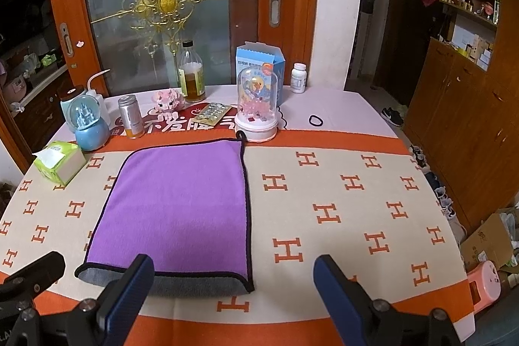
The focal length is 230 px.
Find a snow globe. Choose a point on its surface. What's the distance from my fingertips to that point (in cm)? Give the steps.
Where the fingertips would meet: at (235, 257), depth ~ 12.9 cm
Snow globe: at (256, 81), depth ~ 45.0 cm
Ahead = object depth - fingertip depth = 45.0 - 12.9 = 32.1 cm
Right of the fingertips ~ 4.8 cm
Down from the fingertips ~ -27.2 cm
Total distance = sqrt(ahead**2 + right**2 + down**2) = sqrt(32.1**2 + 4.8**2 + (-27.2)**2) = 42.3 cm
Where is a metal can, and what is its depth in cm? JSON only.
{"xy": [128, 104], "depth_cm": 50.5}
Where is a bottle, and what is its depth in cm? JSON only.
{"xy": [191, 64], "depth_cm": 60.2}
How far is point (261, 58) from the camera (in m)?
0.538
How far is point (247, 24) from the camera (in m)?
0.642
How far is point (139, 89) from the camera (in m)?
0.836
